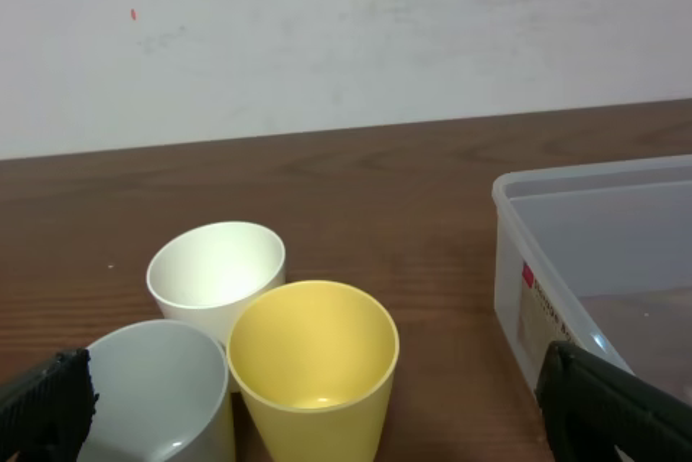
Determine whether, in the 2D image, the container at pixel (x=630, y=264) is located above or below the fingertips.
Above
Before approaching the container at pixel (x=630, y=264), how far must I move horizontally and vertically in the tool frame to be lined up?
Right 8.7 inches; down 4.0 inches
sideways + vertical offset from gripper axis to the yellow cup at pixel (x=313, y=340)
Right 0.1 inches; down 4.2 inches
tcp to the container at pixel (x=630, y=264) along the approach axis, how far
7.9 inches
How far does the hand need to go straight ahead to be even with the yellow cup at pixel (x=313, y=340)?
5.2 inches
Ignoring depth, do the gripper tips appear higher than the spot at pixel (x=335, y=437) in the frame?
Yes
